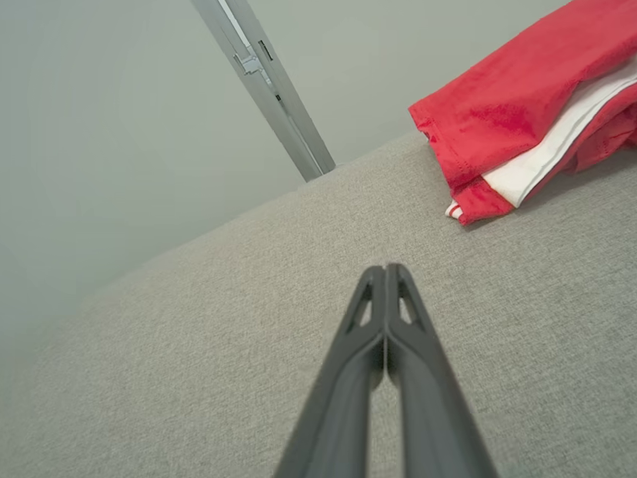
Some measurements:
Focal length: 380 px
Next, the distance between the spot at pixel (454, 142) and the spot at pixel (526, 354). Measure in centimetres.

My estimate is 17.5 cm.

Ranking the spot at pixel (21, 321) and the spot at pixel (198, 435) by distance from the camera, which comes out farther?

The more distant is the spot at pixel (21, 321).

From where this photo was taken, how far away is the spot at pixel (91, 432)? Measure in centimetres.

Close to 29.6 cm.

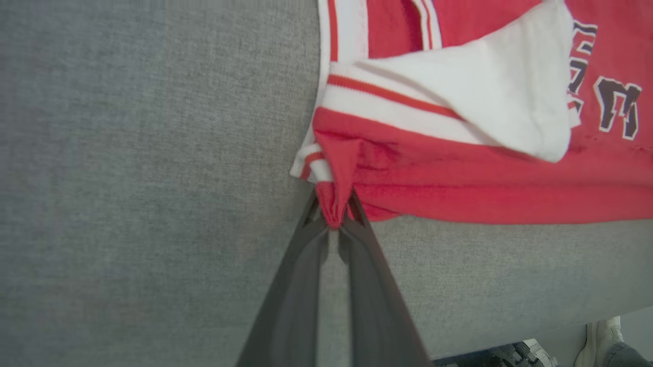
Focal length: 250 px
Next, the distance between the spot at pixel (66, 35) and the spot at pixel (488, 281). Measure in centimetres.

My estimate is 23.4 cm.

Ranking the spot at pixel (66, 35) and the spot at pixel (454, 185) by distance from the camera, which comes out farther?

The more distant is the spot at pixel (454, 185).

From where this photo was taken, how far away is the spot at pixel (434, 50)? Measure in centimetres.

Close to 11.4 cm.

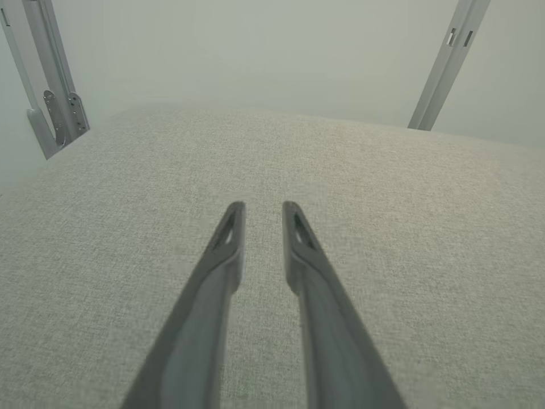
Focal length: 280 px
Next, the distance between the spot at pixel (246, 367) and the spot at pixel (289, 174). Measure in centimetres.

My estimate is 19.1 cm.

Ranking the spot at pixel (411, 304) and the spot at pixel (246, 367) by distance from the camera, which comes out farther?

The more distant is the spot at pixel (411, 304).

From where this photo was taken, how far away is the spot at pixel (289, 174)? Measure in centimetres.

Close to 30.1 cm.

